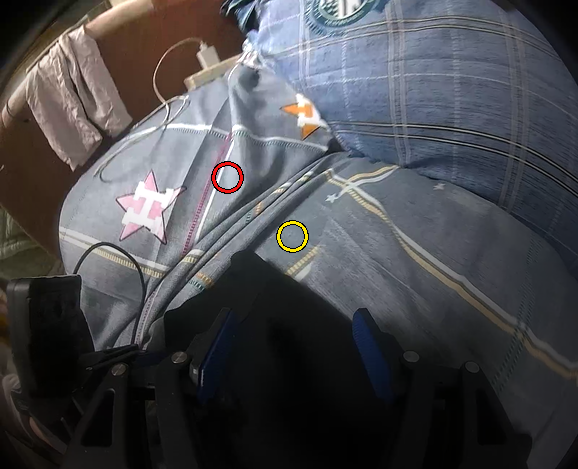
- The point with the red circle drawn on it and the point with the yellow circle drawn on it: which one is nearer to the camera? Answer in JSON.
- {"answer": "point with the yellow circle drawn on it"}
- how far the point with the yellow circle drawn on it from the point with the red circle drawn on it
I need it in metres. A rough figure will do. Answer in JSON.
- {"answer_m": 0.12}
